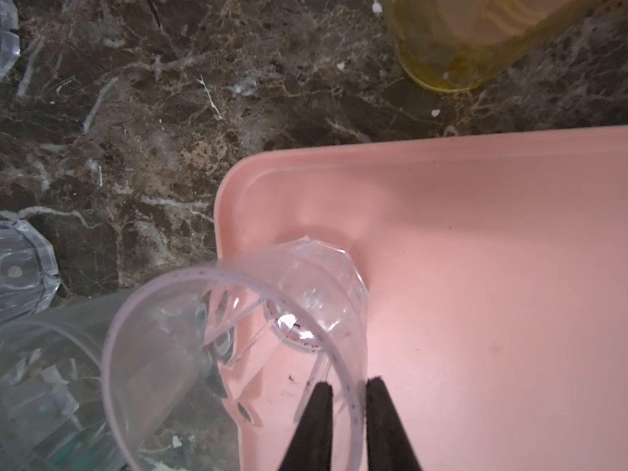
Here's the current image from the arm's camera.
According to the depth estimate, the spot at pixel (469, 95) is 13.4 cm from the camera.
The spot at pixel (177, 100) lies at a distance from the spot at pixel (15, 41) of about 11.8 cm.
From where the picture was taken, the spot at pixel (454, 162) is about 13.6 cm away.
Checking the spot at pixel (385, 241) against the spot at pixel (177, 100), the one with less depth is the spot at pixel (385, 241).
